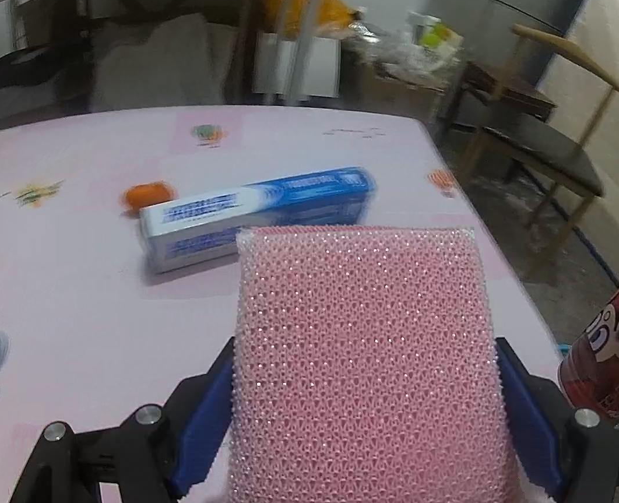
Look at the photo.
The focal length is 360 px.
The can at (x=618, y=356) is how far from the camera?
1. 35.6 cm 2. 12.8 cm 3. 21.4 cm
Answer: 2. 12.8 cm
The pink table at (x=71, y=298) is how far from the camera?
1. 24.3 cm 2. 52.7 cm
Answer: 1. 24.3 cm
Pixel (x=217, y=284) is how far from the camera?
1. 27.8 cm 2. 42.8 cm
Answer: 1. 27.8 cm
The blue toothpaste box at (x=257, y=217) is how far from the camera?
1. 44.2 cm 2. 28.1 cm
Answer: 2. 28.1 cm
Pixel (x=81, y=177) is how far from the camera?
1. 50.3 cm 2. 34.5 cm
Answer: 2. 34.5 cm
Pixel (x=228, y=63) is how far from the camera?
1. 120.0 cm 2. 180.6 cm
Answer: 1. 120.0 cm
